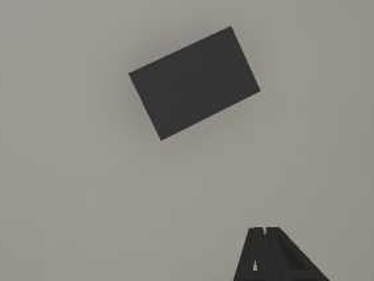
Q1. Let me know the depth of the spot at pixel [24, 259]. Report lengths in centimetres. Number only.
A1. 23.7

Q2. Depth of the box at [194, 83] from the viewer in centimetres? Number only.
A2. 20.4

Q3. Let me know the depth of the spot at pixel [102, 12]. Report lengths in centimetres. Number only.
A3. 21.5

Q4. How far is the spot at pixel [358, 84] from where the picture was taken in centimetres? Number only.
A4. 24.6

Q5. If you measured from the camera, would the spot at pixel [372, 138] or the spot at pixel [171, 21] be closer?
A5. spot at pixel [171, 21]

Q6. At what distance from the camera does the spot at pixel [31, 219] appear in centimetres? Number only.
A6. 23.3

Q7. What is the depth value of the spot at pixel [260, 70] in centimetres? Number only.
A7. 23.4

